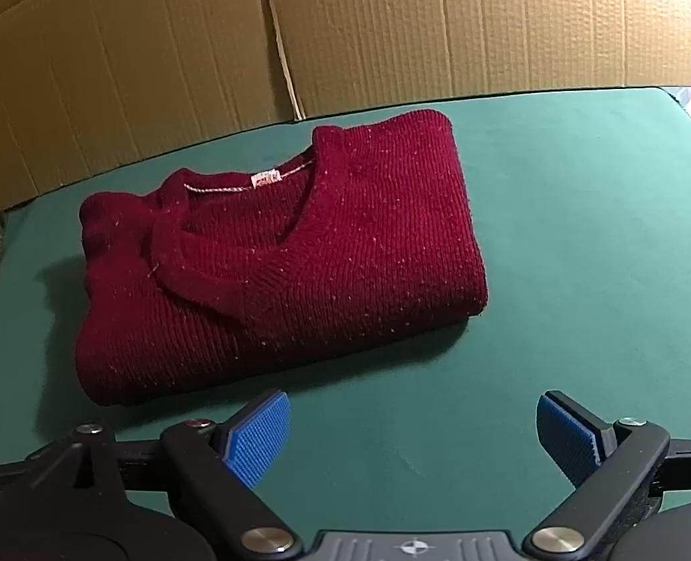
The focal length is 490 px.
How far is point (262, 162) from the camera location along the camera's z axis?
482 millimetres

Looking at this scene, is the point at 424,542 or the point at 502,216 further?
the point at 502,216

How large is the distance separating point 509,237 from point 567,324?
0.088m

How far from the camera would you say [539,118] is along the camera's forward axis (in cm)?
45.4

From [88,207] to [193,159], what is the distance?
0.514 ft

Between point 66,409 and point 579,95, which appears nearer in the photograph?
point 66,409

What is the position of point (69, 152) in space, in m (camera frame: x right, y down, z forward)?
(-0.340, -0.156, 0.531)

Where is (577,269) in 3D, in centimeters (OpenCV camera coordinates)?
(16.2, -0.9, 32.6)

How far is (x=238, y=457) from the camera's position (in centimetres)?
10.2

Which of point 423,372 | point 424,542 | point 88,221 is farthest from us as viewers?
point 88,221

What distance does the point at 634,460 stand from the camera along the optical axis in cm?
7.4

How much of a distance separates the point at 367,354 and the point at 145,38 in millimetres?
408

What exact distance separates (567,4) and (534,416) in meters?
0.411

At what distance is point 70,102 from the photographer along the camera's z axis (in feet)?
1.622

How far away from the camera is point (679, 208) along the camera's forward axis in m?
0.343

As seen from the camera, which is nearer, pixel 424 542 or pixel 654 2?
pixel 424 542

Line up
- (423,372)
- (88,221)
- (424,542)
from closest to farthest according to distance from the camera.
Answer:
(424,542), (423,372), (88,221)

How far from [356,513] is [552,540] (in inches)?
8.40

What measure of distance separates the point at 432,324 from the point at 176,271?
0.535ft

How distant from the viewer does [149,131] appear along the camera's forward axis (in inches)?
20.73

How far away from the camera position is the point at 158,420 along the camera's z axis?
1.008ft

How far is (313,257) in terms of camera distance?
0.300 m

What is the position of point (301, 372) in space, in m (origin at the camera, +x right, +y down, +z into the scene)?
(-0.028, 0.058, 0.314)
